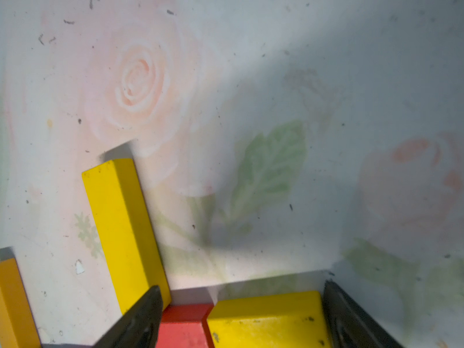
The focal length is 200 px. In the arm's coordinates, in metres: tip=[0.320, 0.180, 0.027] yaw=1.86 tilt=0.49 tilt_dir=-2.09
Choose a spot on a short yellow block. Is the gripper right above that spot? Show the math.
Short yellow block: at (263, 316)
Where the gripper would land: (246, 273)
Error right in the picture ≈ 0.014 m
Error up in the picture ≈ -0.009 m
Picture right, in the arm's axes = (cos(yaw), sin(yaw)) = (cos(1.86), sin(1.86)) = (-0.285, 0.958)
Picture up, in the arm's axes = (-sin(yaw), cos(yaw)) = (-0.958, -0.285)
Move = error right × picture right + error up × picture up = 0.014 × (-0.285, 0.958) + (-0.009) × (-0.958, -0.285) = (0.005, 0.016) m
New position = tip + move = (0.320, 0.180) + (0.005, 0.016) = (0.325, 0.196) m
Length of the move = √(0.005² + 0.016²) = 0.017 m
Lined up (within 0.02 m)? 0.017 < 0.02, so yes
